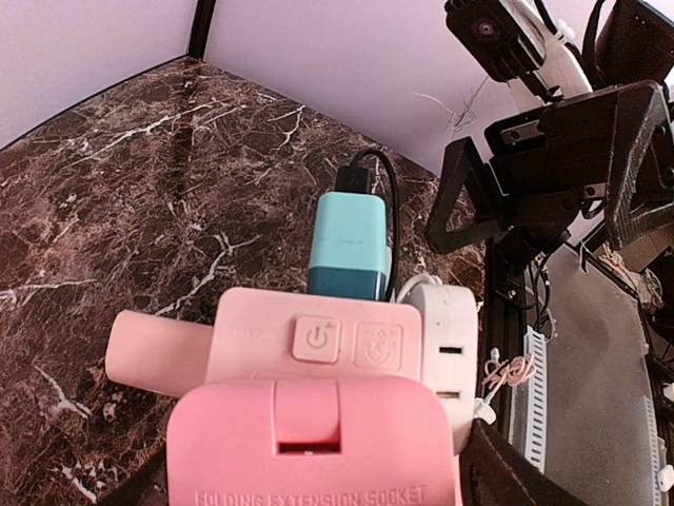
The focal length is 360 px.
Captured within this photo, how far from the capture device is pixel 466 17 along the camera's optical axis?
14.5 centimetres

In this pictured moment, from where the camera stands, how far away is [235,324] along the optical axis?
97 mm

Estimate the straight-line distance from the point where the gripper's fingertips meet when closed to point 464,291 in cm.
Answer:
5.9

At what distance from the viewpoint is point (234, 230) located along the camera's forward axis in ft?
1.350

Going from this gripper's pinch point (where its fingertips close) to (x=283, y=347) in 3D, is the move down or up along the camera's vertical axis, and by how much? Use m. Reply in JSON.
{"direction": "up", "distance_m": 0.029}

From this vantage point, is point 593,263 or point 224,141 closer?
point 224,141

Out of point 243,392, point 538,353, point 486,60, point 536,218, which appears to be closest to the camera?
point 243,392

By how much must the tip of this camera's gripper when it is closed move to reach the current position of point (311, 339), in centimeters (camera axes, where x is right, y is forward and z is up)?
(-0.7, 0.1, 3.1)

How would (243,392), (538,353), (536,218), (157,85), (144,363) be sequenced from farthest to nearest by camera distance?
1. (157,85)
2. (538,353)
3. (536,218)
4. (144,363)
5. (243,392)

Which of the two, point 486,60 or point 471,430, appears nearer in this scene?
point 471,430

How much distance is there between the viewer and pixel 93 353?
26.6cm

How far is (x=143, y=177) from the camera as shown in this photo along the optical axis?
1.353ft

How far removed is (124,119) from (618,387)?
0.947 meters

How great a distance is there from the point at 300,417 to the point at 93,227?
376mm

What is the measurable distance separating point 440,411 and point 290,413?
0.111ft

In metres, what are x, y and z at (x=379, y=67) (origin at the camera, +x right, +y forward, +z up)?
(0.101, 0.643, 0.366)

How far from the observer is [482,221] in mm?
206

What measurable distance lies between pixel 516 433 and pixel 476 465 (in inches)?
14.40

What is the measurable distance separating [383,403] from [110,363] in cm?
9.1

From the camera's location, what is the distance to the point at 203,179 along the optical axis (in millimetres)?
447

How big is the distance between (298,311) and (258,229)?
1.113 feet

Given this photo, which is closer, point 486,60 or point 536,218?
point 486,60

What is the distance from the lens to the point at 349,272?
4.74 inches

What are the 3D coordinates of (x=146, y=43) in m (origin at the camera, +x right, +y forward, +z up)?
(-0.354, 0.563, 0.411)

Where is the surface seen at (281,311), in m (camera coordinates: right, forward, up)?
(-0.013, 0.099, -0.016)

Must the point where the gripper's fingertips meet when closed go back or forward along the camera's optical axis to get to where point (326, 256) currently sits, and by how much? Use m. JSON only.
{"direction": "forward", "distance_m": 0.030}

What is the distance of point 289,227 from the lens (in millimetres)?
445
